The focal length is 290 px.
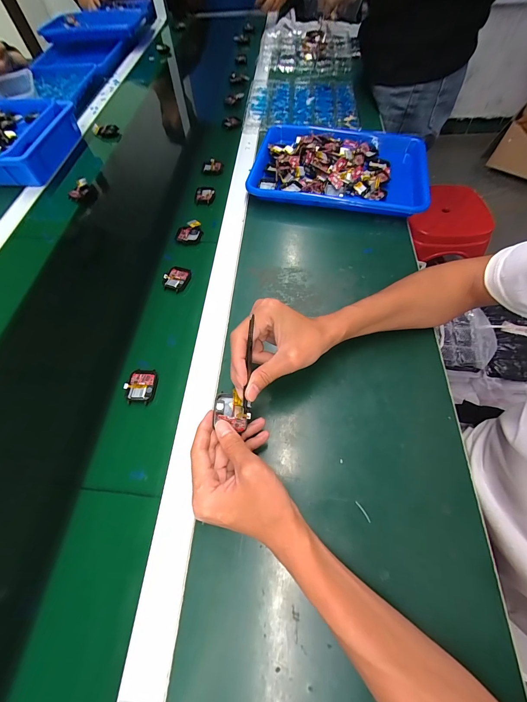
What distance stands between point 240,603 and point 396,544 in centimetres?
16.3

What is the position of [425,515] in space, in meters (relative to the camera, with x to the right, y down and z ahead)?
(0.170, 0.173, 0.304)

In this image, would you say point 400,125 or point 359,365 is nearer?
point 359,365

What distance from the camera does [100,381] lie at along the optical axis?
4.795ft

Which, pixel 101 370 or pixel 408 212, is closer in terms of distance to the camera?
pixel 408 212

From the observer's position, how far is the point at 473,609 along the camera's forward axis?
264mm

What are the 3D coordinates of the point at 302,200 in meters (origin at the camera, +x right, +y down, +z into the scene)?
(0.072, -0.277, 0.533)

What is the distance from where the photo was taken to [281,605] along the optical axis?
0.894 feet

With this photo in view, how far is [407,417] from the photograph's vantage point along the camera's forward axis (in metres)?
0.351

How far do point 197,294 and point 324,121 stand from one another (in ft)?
1.849

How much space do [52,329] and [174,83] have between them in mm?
1241

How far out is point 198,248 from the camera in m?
0.516

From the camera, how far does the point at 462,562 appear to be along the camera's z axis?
0.930 feet

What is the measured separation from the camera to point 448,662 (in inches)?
8.97

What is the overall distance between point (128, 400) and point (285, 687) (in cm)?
32.0

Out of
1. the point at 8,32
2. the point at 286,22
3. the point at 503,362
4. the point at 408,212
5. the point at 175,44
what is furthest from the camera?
the point at 8,32

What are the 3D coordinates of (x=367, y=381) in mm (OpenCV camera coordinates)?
(133, 40, 372)

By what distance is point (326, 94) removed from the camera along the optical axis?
2.535 feet

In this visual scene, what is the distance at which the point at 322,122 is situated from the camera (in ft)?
2.241

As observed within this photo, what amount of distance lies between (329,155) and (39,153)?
0.593 meters

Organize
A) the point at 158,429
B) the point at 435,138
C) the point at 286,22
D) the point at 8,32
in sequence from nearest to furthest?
the point at 158,429, the point at 435,138, the point at 286,22, the point at 8,32

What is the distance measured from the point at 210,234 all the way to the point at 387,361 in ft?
1.221

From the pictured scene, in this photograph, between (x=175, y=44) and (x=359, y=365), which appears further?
(x=175, y=44)
